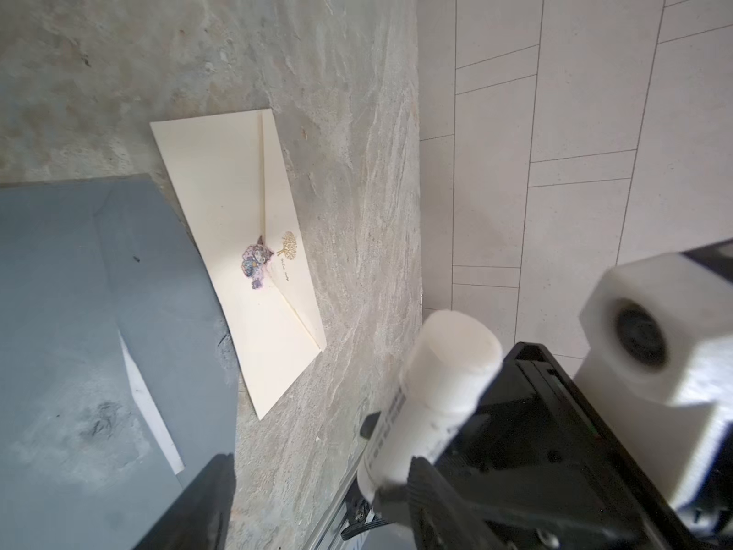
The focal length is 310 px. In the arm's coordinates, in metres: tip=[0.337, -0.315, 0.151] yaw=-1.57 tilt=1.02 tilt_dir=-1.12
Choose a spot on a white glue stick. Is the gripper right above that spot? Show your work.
White glue stick: at (452, 365)
Going straight down, the gripper lands at: (112, 378)
Error right in the image ≈ 0.022 m
Error up in the image ≈ 0.031 m
Image right, in the arm's axes = (cos(yaw), sin(yaw)) = (cos(-1.57), sin(-1.57)) = (0.001, -1.000)
Image up, in the arm's axes = (-sin(yaw), cos(yaw)) = (1.000, 0.001)
Move = error right · image right + error up · image up = 0.022 · (0.001, -1.000) + 0.031 · (1.000, 0.001) = (0.031, -0.022) m
Target = tip + move = (0.337, -0.315) + (0.031, -0.022) = (0.368, -0.337) m
Distance to move = √(0.031² + (-0.022)²) = 0.038 m
Lined up (within 0.02 m)? 0.038 ≥ 0.02, so no
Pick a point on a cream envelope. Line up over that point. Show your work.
Cream envelope: at (223, 153)
Going straight down, the gripper lands at: (112, 378)
Error right in the image ≈ 0.073 m
Error up in the image ≈ 0.131 m
Image right, in the arm's axes = (cos(yaw), sin(yaw)) = (cos(-1.57), sin(-1.57)) = (0.001, -1.000)
Image up, in the arm's axes = (-sin(yaw), cos(yaw)) = (1.000, 0.001)
Move = error right · image right + error up · image up = 0.073 · (0.001, -1.000) + 0.131 · (1.000, 0.001) = (0.131, -0.073) m
Target = tip + move = (0.337, -0.315) + (0.131, -0.073) = (0.468, -0.388) m
Distance to move = √(0.131² + (-0.073)²) = 0.150 m
Lined up already (within 0.02 m)? 0.150 ≥ 0.02, so no
